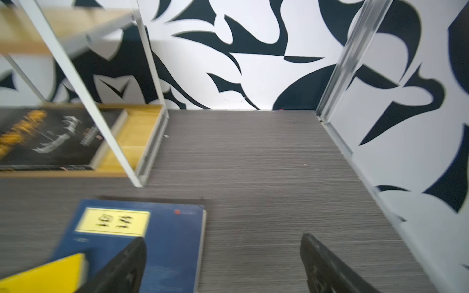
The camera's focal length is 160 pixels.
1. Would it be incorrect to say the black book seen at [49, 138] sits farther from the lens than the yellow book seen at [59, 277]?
no
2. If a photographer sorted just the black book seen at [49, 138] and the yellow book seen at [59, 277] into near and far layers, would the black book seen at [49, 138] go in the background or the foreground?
the background
